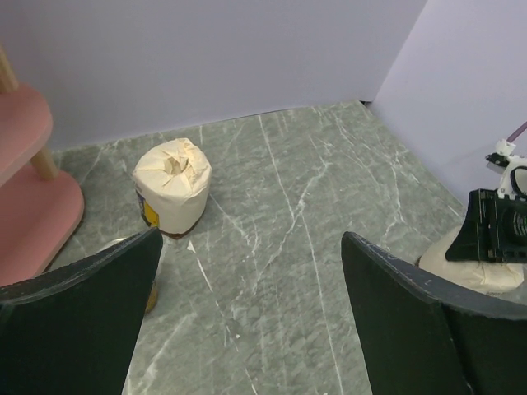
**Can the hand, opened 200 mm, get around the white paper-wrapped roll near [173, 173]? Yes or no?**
yes

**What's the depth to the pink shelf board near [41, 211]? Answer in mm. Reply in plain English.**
Somewhere near 494 mm.

